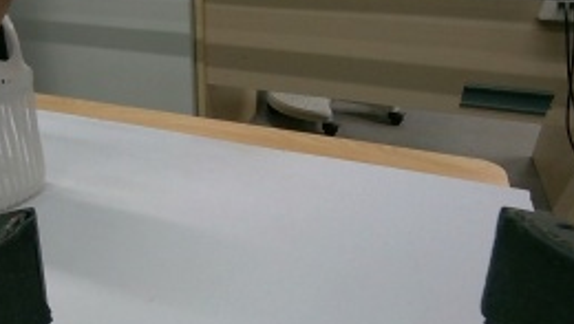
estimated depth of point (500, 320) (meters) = 0.10
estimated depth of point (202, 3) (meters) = 1.48
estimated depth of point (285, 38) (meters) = 1.47
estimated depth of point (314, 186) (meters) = 0.38
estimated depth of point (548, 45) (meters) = 1.29
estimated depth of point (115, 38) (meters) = 1.57
